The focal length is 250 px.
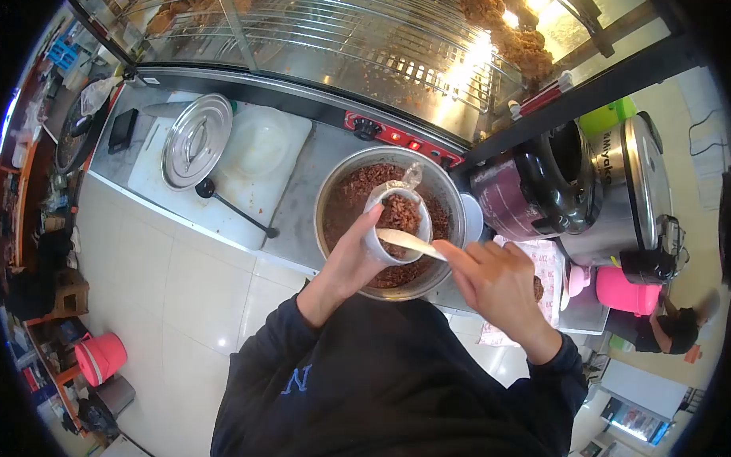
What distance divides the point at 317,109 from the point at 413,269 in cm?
37.5

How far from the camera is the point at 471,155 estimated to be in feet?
1.347

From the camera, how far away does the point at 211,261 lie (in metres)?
1.189

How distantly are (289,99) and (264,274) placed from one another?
1.045 metres

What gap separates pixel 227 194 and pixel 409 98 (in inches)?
15.37

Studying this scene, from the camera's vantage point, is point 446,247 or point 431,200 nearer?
point 446,247

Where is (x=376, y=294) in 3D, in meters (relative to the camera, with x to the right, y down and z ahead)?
(0.015, 0.093, 0.336)

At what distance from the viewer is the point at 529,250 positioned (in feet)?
1.713

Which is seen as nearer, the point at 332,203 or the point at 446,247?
the point at 446,247

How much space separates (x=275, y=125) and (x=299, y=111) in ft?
0.192

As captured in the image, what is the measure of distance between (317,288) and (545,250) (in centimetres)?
58.5

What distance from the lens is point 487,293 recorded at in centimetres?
21.3

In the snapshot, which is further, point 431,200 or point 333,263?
point 431,200

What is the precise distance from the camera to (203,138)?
1.386 feet

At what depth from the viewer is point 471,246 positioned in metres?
0.246

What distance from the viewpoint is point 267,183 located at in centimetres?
44.4

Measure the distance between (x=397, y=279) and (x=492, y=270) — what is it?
0.229m

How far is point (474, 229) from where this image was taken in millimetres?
480

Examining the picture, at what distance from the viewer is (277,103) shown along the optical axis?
45.1cm

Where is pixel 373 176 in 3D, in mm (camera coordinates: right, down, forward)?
(14, -90, 422)

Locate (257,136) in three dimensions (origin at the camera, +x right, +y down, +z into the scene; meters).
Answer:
(-0.219, -0.186, 0.438)
